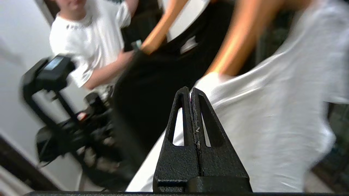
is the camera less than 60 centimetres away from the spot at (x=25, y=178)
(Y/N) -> N
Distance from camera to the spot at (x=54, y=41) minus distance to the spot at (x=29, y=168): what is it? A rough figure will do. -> Approximately -19 centimetres.
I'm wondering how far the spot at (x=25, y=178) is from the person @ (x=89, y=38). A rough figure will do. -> It's about 104 centimetres.
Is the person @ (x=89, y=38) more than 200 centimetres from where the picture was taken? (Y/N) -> N
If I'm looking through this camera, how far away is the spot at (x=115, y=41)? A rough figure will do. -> About 123 centimetres from the camera.
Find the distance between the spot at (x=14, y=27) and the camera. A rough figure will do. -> It's roughly 131 centimetres from the lens.
